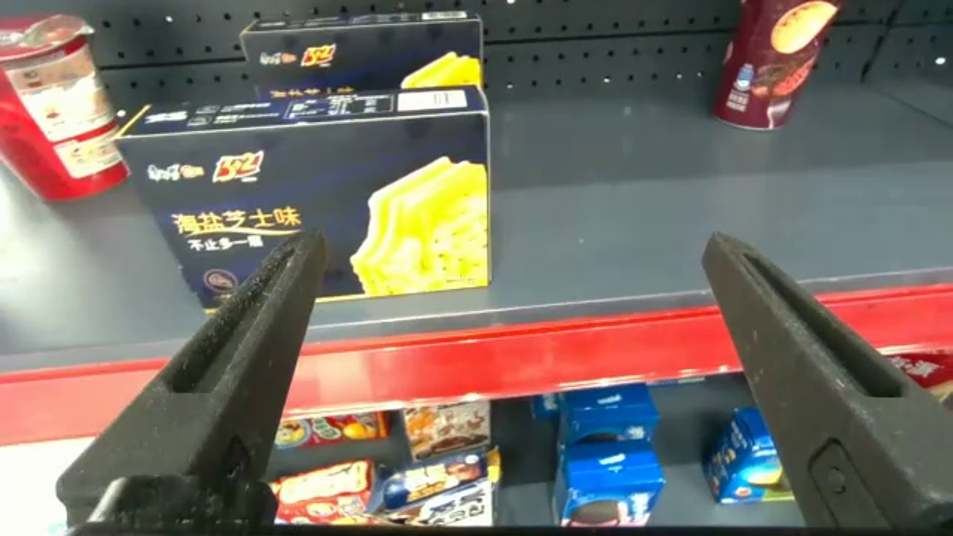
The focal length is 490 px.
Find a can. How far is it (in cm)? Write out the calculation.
Location: (772, 52)
Edge pixels: (730, 45), (811, 69)
Size in pixels = sqrt((811 - 730)^2 + (69 - 45)^2) = 84 px
Physical size ≈ 6.8 cm
Depth = focal length * physical size / size in pixels = 490 * 6.8 / 84 = 39.7 cm
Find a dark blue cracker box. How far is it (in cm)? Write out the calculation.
Location: (402, 51)
Edge pixels: (247, 60), (481, 49)
Size in pixels = sqrt((481 - 247)^2 + (60 - 49)^2) = 234 px
Physical size ≈ 16.1 cm
Depth = focal length * physical size / size in pixels = 490 * 16.1 / 234 = 33.7 cm
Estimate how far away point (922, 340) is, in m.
0.27
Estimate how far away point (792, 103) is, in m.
0.42
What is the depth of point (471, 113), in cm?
21.5
